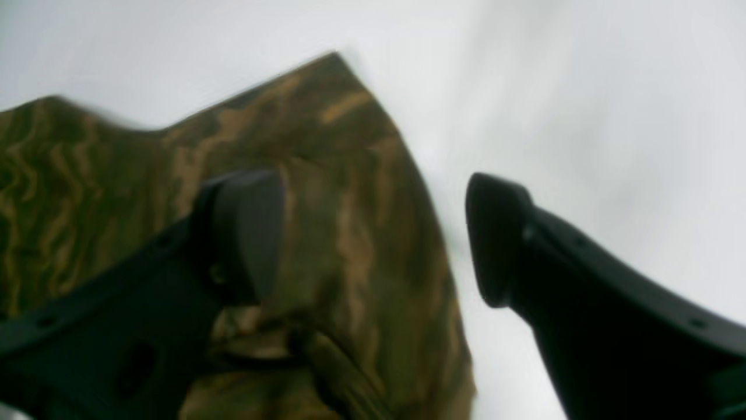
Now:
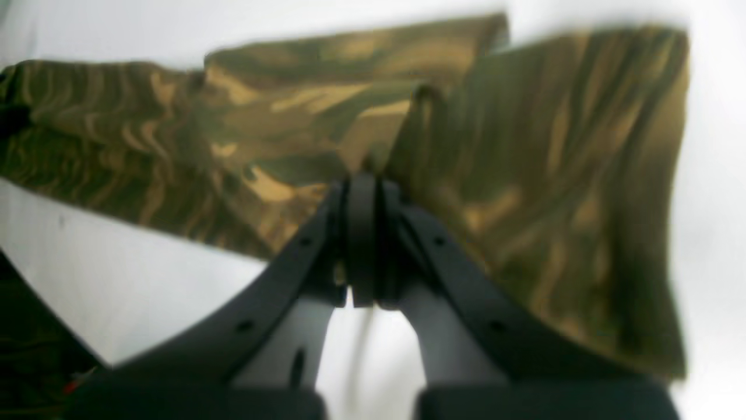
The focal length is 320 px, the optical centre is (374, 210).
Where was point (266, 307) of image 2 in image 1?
on the gripper
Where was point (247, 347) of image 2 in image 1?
on the gripper
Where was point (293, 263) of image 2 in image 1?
on the gripper
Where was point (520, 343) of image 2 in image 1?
on the gripper
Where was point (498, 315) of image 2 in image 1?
on the gripper
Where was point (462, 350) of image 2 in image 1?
on the gripper
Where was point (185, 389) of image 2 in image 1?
on the gripper
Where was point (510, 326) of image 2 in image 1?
on the gripper
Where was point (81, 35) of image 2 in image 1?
out of view
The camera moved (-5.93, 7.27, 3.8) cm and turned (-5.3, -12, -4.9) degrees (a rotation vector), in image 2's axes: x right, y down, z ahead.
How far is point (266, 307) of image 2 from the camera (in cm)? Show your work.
Same point in image 1: it moves with the camera, so can't triangulate
Estimated depth ≈ 6.2 cm
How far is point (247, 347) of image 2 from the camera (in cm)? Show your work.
Same point in image 1: it moves with the camera, so can't triangulate
Estimated depth ≈ 5.2 cm
